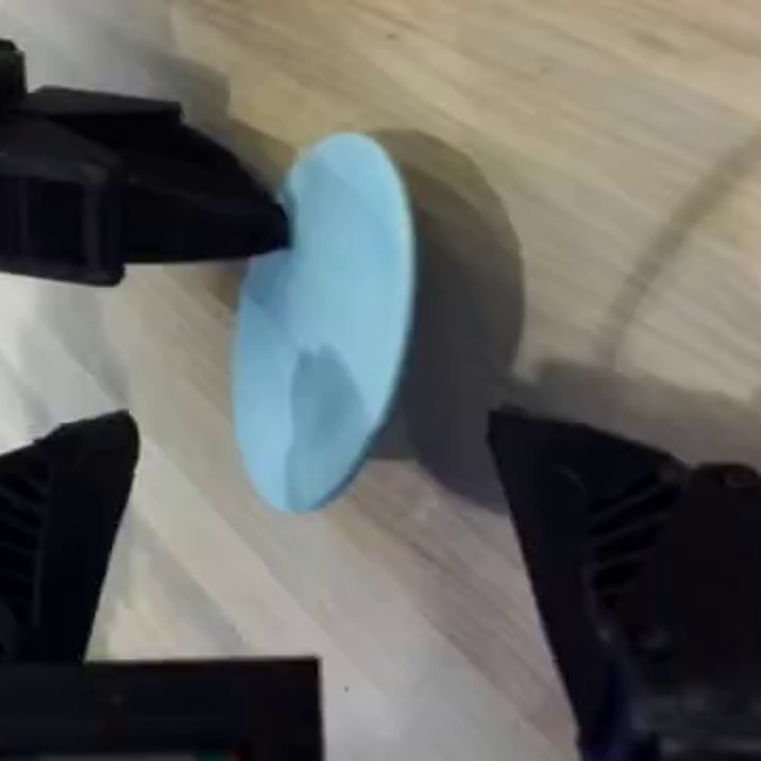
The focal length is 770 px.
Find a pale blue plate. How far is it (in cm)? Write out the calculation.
Location: (328, 288)
Edges: (297, 510), (351, 135)
Span in pixels = sqrt((351 - 297)**2 + (510 - 135)**2) = 379 px
True span ~ 10.9 cm
Distance from the camera = focal length * true span / span in pixels = 770 * 10.9 / 379 = 22.1 cm
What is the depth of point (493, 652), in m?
0.252
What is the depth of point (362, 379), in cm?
20.3
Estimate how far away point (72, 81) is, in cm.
34.4
